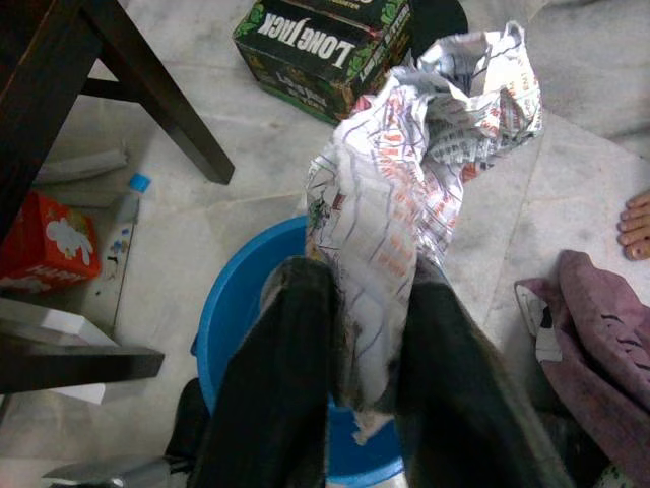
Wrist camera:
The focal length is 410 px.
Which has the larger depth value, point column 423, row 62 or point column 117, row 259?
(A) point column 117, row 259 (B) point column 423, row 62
(A)
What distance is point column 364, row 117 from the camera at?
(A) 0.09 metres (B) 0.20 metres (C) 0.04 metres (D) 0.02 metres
(A)
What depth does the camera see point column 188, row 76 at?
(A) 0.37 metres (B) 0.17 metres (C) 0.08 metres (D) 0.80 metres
(D)
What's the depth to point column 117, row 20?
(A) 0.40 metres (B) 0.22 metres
(A)
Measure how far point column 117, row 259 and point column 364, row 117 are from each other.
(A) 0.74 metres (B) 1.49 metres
(A)
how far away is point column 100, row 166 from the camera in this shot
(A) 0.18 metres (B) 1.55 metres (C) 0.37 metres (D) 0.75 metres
(D)
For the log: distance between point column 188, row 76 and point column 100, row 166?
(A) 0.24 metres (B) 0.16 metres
(A)
